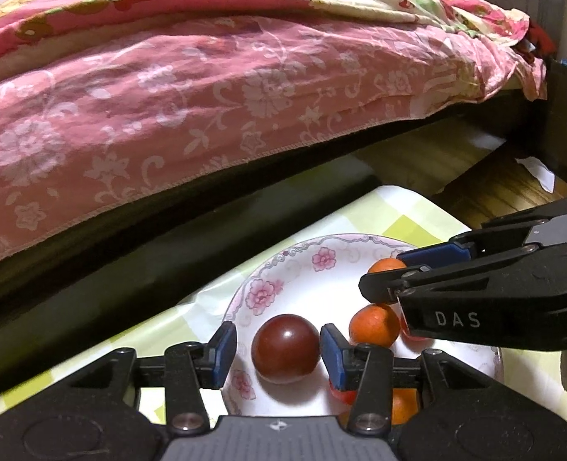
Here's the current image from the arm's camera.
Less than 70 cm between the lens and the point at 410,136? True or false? true
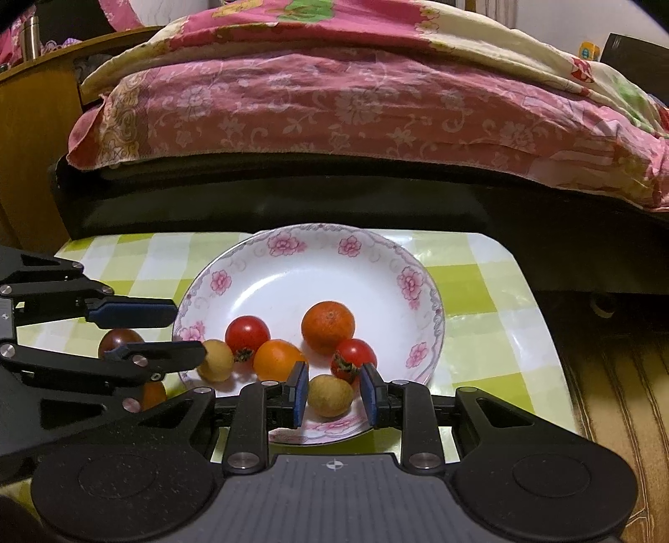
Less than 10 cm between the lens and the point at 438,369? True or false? false
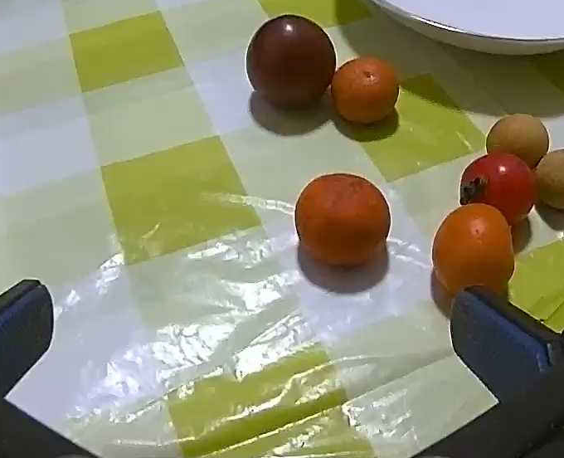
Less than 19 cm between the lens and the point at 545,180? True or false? false
